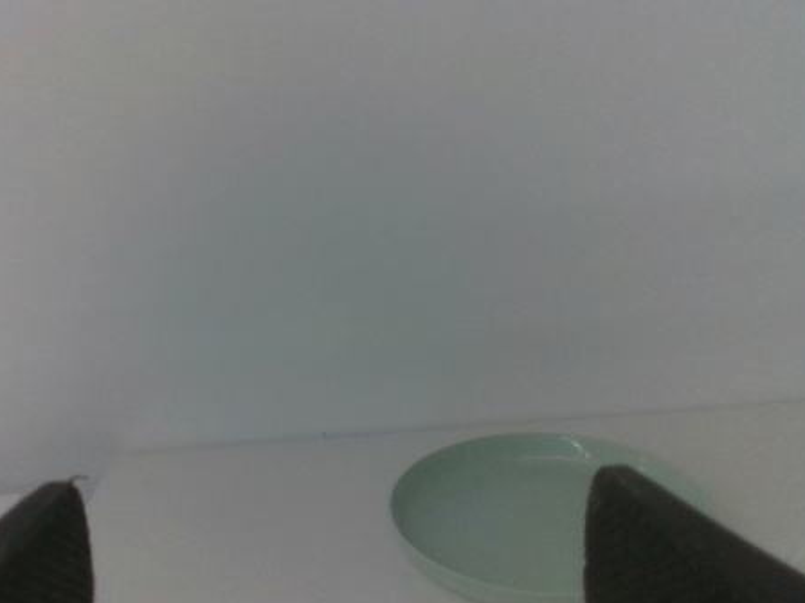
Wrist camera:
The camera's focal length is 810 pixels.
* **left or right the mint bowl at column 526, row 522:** right
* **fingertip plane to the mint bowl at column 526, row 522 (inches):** 13
